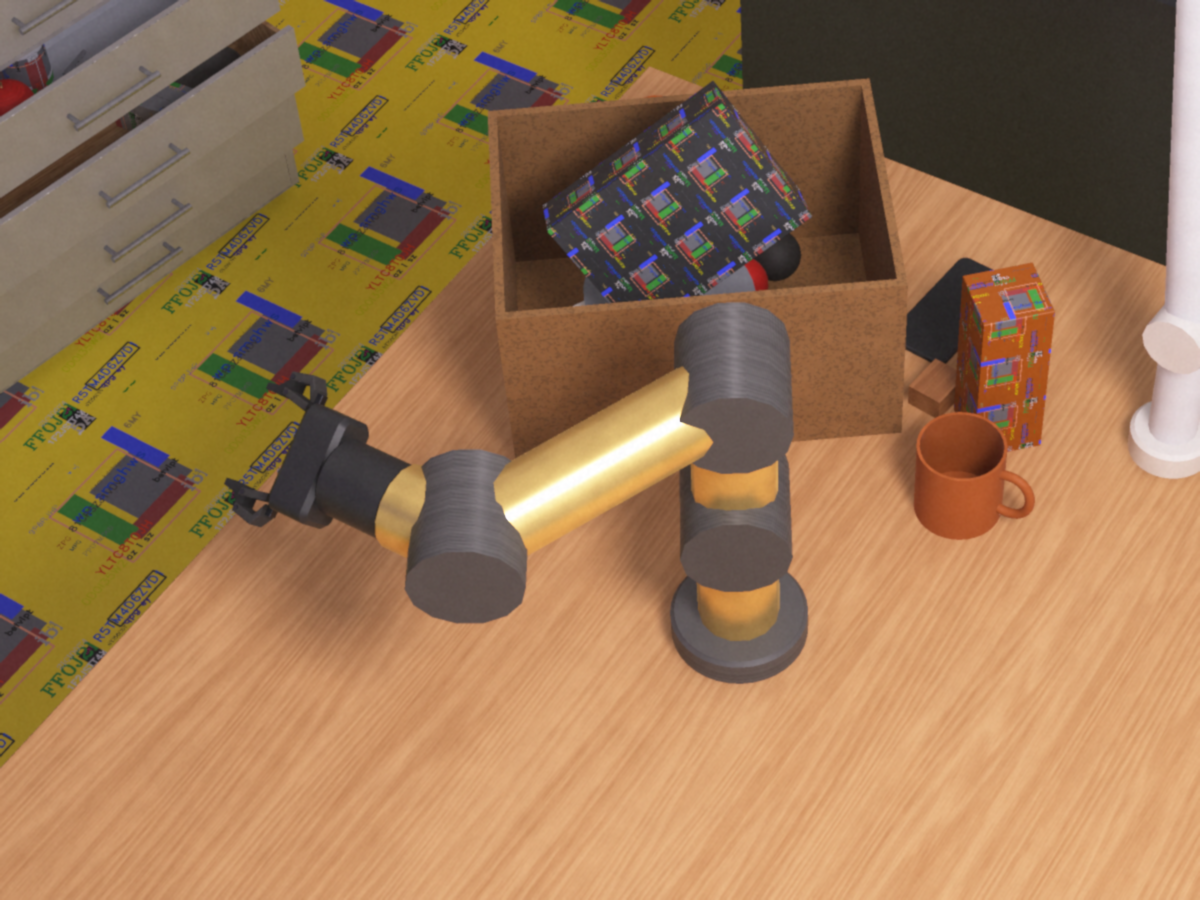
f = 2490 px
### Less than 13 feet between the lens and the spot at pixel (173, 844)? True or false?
True.

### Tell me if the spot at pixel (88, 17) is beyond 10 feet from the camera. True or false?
True.

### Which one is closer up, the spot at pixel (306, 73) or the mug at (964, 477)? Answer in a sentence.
Checking the spot at pixel (306, 73) against the mug at (964, 477), the one with less depth is the mug at (964, 477).

